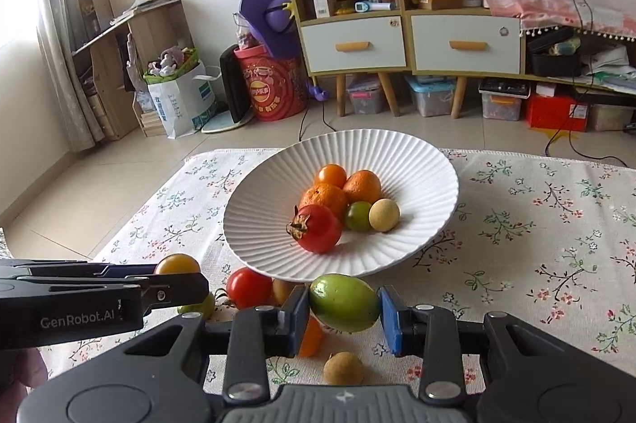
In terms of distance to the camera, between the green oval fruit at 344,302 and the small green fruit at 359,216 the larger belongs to the small green fruit.
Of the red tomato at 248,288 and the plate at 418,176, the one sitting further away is the plate.
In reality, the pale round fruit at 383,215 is 26 mm wide.
